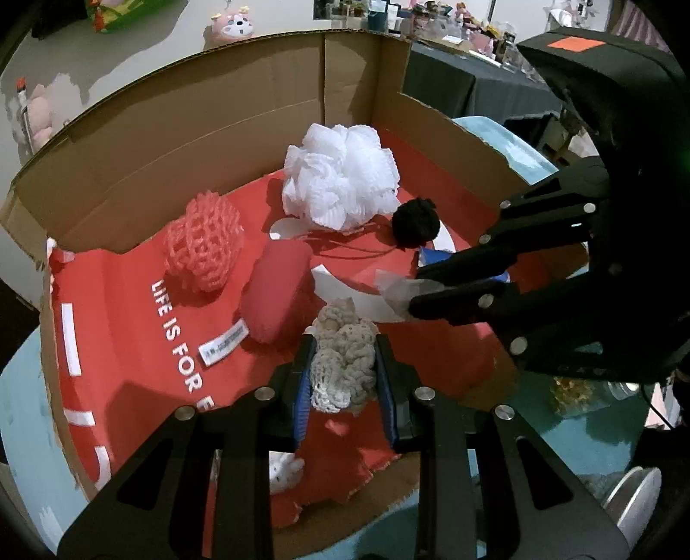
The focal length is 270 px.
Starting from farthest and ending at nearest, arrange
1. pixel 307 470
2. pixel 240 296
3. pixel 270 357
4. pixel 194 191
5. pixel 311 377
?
pixel 194 191 → pixel 240 296 → pixel 270 357 → pixel 307 470 → pixel 311 377

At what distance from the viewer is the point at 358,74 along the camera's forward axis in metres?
0.205

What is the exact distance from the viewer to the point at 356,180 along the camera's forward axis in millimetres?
174

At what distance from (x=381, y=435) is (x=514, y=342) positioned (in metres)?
0.095

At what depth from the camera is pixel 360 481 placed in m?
0.113

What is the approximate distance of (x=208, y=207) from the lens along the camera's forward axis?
0.149 meters

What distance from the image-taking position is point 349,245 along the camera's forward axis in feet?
0.680

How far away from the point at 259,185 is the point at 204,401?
0.636 ft

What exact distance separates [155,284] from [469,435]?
227 millimetres

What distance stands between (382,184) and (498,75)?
2.916 feet

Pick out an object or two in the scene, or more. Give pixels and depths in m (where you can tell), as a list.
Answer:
- grey knitted scrunchie [343, 357]: 0.106 m
- white mesh pouf [340, 177]
- cardboard box [241, 129]: 0.188 m

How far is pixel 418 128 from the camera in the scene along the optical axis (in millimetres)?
226

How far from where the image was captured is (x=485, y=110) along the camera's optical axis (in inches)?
24.40

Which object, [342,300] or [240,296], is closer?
[342,300]

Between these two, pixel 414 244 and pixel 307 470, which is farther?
pixel 414 244

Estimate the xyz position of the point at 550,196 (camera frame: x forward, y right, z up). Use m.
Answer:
(0.104, 0.110, 0.041)

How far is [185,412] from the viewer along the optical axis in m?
0.062

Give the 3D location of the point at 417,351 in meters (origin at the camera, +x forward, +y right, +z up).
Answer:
(0.166, 0.049, -0.050)
